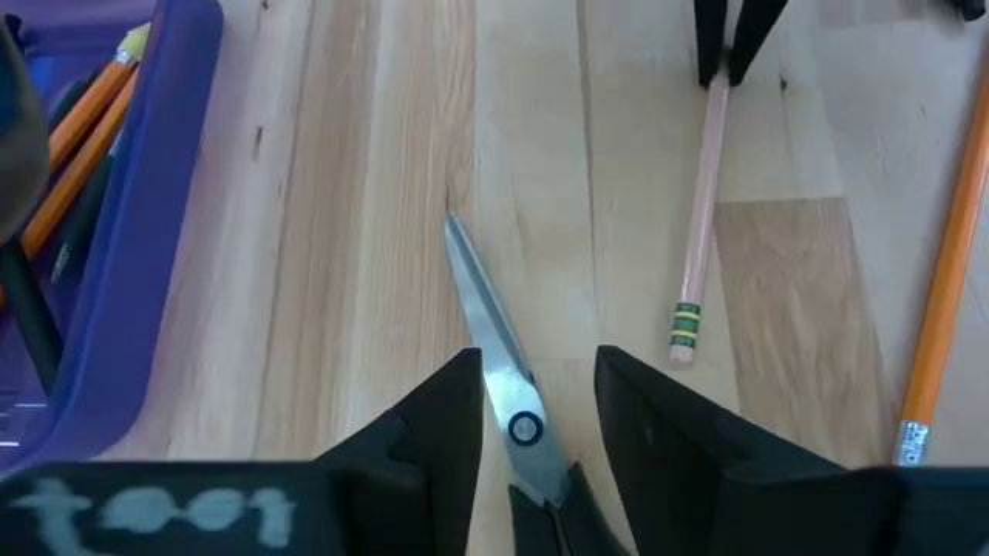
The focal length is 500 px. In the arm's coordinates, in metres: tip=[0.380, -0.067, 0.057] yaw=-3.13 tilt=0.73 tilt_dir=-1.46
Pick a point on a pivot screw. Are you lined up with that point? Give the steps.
Pivot screw: at (526, 428)
Where the gripper would land if it went straight down: (546, 406)
Gap right in the picture ≈ -0.007 m
Gap up in the picture ≈ -0.007 m
Picture right, in the arm's axes = (cos(yaw), sin(yaw)) = (cos(-3.13), sin(-3.13)) = (-1.000, -0.012)
Picture up, in the arm's axes = (-sin(yaw), cos(yaw)) = (0.012, -1.000)
Move = gap right × picture right + gap up × picture up = -0.007 × (-1.000, -0.012) + (-0.007) × (0.012, -1.000) = (0.007, 0.007) m
Goal = tip + move = (0.380, -0.067) + (0.007, 0.007) = (0.387, -0.060) m
Length of the move = √(0.007² + 0.007²) = 0.010 m
Lined up (within 0.02 m)? 0.010 < 0.02, so yes
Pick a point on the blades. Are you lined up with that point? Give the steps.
Blades: at (472, 286)
Where the gripper would land if it went straight down: (546, 406)
Gap right in the picture ≈ -0.024 m
Gap up in the picture ≈ 0.043 m
Picture right, in the arm's axes = (cos(yaw), sin(yaw)) = (cos(-3.13), sin(-3.13)) = (-1.000, -0.012)
Picture up, in the arm's axes = (-sin(yaw), cos(yaw)) = (0.012, -1.000)
Move = gap right × picture right + gap up × picture up = -0.024 × (-1.000, -0.012) + 0.043 × (0.012, -1.000) = (0.025, -0.043) m
Goal = tip + move = (0.380, -0.067) + (0.025, -0.043) = (0.405, -0.110) m
Length of the move = √(0.025² + (-0.043)²) = 0.050 m
Lined up (within 0.02 m)? 0.050 ≥ 0.02, so no
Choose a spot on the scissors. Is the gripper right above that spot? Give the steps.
Scissors: at (498, 363)
Where the gripper would land if it went straight down: (546, 406)
Gap right in the picture ≈ -0.016 m
Gap up in the picture ≈ 0.015 m
Picture right, in the arm's axes = (cos(yaw), sin(yaw)) = (cos(-3.13), sin(-3.13)) = (-1.000, -0.012)
Picture up, in the arm's axes = (-sin(yaw), cos(yaw)) = (0.012, -1.000)
Move = gap right × picture right + gap up × picture up = -0.016 × (-1.000, -0.012) + 0.015 × (0.012, -1.000) = (0.016, -0.015) m
Goal = tip + move = (0.380, -0.067) + (0.016, -0.015) = (0.396, -0.082) m
Length of the move = √(0.016² + (-0.015)²) = 0.022 m
Lined up (within 0.02 m)? 0.022 ≥ 0.02, so no
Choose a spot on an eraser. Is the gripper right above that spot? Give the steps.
Eraser: at (682, 354)
Where the gripper would land if it went straight down: (546, 406)
Gap right in the picture ≈ 0.046 m
Gap up in the picture ≈ 0.016 m
Picture right, in the arm's axes = (cos(yaw), sin(yaw)) = (cos(-3.13), sin(-3.13)) = (-1.000, -0.012)
Picture up, in the arm's axes = (-sin(yaw), cos(yaw)) = (0.012, -1.000)
Move = gap right × picture right + gap up × picture up = 0.046 × (-1.000, -0.012) + 0.016 × (0.012, -1.000) = (-0.046, -0.017) m
Goal = tip + move = (0.380, -0.067) + (-0.046, -0.017) = (0.334, -0.084) m
Length of the move = √((-0.046)² + (-0.017)²) = 0.049 m
Lined up (within 0.02 m)? 0.049 ≥ 0.02, so no
